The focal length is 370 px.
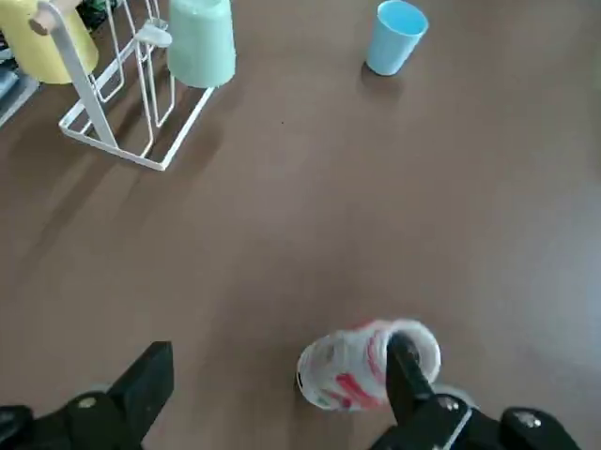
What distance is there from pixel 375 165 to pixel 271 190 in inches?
6.00

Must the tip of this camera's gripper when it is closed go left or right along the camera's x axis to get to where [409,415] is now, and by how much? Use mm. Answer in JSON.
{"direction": "right", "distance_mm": 40}

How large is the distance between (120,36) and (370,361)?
56.3 cm

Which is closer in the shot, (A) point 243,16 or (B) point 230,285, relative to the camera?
(B) point 230,285

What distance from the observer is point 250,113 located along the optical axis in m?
0.505

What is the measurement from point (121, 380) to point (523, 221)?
1.795ft

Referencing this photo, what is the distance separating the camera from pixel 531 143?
0.585 meters

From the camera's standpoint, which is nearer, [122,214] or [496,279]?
[122,214]

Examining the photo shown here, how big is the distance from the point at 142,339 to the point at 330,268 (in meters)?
0.212

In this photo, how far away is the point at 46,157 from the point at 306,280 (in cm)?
33.6

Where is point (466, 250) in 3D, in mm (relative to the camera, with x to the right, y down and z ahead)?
(213, 27, 472)

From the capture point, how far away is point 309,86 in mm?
547

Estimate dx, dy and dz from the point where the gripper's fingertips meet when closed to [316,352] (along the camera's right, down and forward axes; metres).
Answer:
(0.021, 0.054, 0.157)

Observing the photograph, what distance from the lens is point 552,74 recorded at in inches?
26.62

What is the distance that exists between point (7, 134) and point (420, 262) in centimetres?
51.7

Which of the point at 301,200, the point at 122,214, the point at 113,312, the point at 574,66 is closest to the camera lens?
the point at 113,312

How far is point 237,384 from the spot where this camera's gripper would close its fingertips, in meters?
0.231

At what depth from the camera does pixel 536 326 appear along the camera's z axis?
0.444 meters

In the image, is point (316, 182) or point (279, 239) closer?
point (279, 239)

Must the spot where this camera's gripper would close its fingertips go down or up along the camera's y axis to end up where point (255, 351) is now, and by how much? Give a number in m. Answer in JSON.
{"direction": "down", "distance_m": 0.074}

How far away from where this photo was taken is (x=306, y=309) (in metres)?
0.401

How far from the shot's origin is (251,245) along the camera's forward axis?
1.384 feet

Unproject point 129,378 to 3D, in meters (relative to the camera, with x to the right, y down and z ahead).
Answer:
(-0.053, 0.046, 0.111)

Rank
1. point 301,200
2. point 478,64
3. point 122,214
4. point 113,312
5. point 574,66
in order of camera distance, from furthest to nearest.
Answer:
point 574,66 → point 478,64 → point 301,200 → point 122,214 → point 113,312

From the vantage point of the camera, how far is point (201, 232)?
418mm

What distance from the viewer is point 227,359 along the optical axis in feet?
1.196

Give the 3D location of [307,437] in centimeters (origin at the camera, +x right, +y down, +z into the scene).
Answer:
(0.5, 19.9, 34.7)
